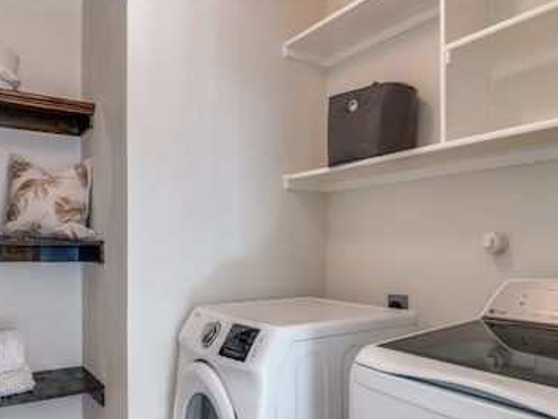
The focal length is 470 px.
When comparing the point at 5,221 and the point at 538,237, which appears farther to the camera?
the point at 5,221

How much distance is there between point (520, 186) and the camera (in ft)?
5.09

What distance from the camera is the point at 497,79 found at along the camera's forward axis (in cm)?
164

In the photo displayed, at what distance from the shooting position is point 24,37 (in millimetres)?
2265

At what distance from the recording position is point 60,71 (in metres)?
2.35

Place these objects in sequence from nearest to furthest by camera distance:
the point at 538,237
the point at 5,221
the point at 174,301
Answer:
the point at 538,237 → the point at 174,301 → the point at 5,221

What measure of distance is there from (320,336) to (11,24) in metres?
2.03

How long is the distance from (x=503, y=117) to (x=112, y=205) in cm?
145

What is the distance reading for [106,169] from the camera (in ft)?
6.35

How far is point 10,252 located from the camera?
5.91 ft

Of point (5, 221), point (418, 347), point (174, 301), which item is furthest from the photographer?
point (5, 221)

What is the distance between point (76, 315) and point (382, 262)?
1493mm

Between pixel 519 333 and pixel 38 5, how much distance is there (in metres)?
2.46

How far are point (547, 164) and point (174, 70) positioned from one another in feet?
4.45

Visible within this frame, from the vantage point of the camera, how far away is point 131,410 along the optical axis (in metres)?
1.64

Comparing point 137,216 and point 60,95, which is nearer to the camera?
point 137,216

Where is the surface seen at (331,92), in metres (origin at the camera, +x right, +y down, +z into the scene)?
(0.25, -0.55, 2.32)

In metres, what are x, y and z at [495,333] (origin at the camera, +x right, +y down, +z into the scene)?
(0.57, 0.33, 1.21)

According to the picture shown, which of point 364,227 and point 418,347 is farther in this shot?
point 364,227

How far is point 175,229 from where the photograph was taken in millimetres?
1798

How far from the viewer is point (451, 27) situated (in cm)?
154

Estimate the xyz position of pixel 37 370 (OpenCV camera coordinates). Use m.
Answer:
(-1.14, 0.77, 2.11)

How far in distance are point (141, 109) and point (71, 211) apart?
579 mm
